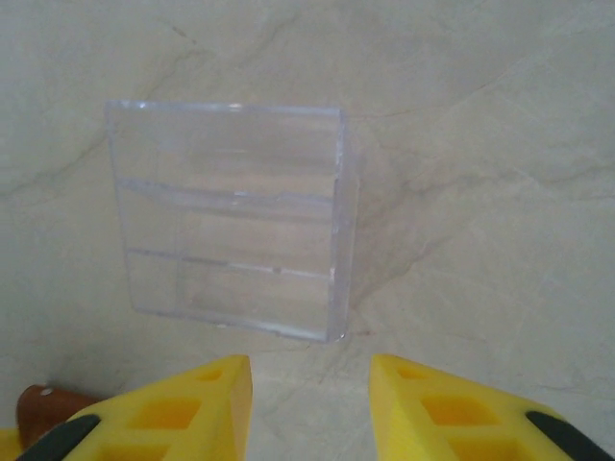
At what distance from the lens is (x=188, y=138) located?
219mm

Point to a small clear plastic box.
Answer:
[232,221]

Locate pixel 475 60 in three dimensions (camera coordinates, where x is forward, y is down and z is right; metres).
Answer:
(0.180, -0.083, 0.083)

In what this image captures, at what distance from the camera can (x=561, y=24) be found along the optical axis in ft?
0.557

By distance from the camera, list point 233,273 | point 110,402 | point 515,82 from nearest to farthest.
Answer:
point 110,402, point 515,82, point 233,273

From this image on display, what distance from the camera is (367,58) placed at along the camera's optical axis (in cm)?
19.1

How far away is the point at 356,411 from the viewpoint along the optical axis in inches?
8.60

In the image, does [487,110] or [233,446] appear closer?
[233,446]

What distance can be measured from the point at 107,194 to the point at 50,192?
44 mm

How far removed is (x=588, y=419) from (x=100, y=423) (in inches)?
8.99

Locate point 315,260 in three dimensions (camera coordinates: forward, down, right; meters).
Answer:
(0.212, 0.016, 0.007)

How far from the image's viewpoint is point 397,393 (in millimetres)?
69

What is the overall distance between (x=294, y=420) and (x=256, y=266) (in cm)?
9.7

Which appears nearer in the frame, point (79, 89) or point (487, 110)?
point (487, 110)

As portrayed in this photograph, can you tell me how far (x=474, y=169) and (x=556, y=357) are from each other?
10.4 centimetres

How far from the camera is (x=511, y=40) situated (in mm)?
175

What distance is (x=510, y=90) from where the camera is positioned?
0.178m

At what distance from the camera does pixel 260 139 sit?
0.210 metres
